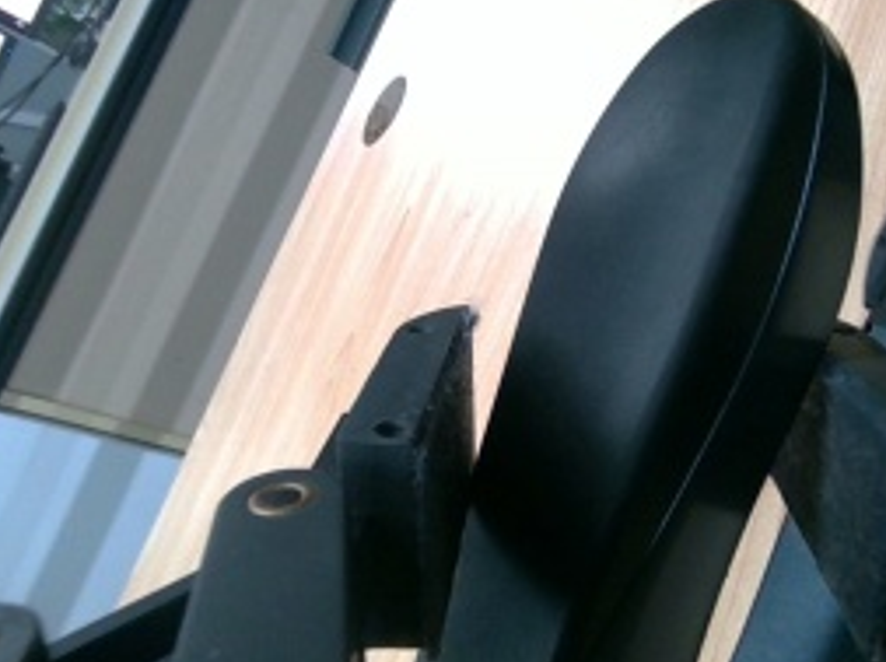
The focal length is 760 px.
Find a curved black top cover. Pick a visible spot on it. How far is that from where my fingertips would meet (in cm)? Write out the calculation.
Where the fingertips would meet: pixel (613, 367), depth ≈ 11.2 cm
Curved black top cover: pixel (695, 264), depth ≈ 7.1 cm
Ahead = object depth − fingertip depth = 7.1 − 11.2 = -4.1 cm
Right of the fingertips ≈ 0.4 cm
Down from the fingertips ≈ -1.2 cm
Straight-line distance = √(ahead² + right² + down²) = √((-4.1)² + 0.4² + (-1.2)²) = 4.3 cm
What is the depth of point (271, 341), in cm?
47.8
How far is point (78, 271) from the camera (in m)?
1.275
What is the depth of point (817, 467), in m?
0.084
